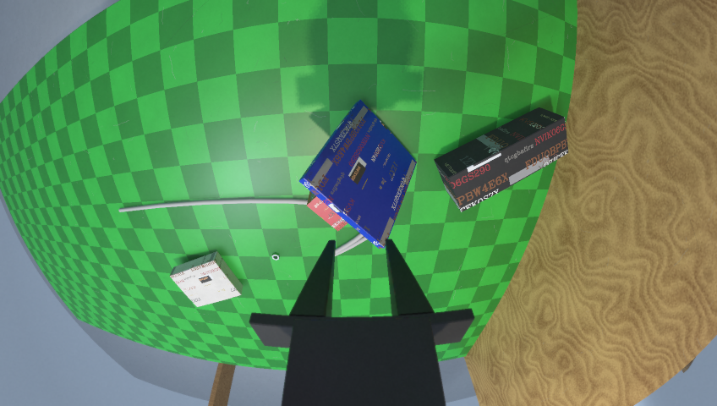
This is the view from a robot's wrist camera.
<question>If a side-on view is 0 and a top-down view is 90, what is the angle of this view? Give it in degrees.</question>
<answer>59°</answer>
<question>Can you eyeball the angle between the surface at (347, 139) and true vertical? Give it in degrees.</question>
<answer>36°</answer>
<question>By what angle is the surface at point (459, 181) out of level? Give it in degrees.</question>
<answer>0°</answer>
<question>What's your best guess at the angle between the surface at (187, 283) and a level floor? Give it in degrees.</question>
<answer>9°</answer>
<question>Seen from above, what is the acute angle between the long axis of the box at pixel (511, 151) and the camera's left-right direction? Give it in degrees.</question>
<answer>29°</answer>
